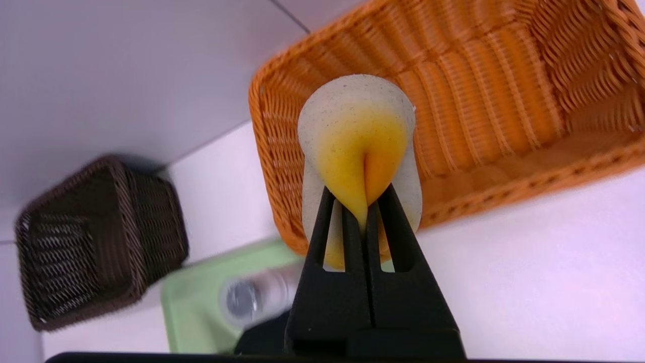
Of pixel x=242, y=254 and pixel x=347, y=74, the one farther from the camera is pixel x=242, y=254.
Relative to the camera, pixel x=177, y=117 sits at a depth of 39.0cm.
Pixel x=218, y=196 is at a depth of 46.9cm.
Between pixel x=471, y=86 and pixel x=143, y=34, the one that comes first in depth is pixel x=143, y=34.
